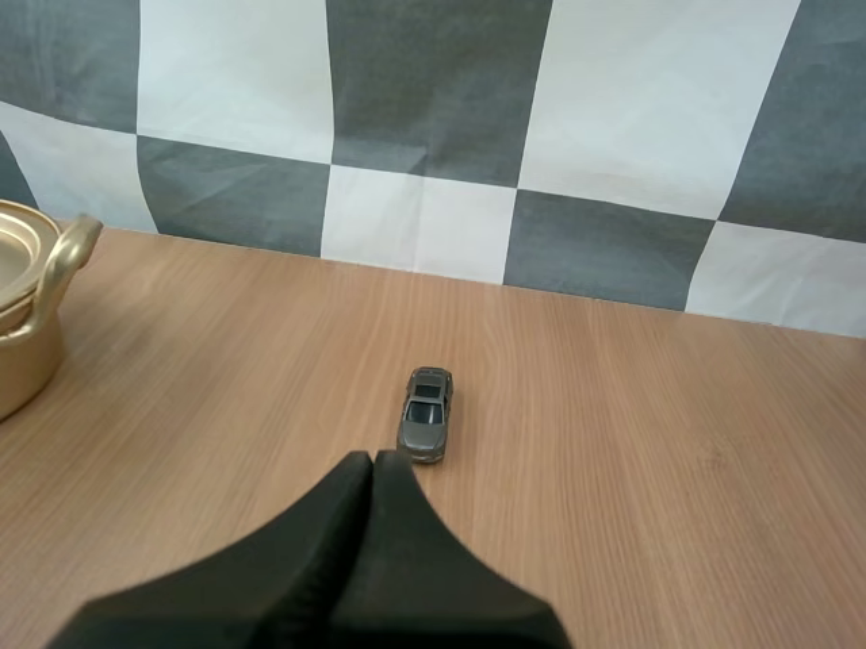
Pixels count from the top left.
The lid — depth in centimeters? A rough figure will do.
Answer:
about 30 centimetres
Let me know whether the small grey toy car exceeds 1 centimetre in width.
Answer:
yes
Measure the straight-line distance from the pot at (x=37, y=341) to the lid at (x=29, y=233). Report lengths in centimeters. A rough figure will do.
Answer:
about 7 centimetres
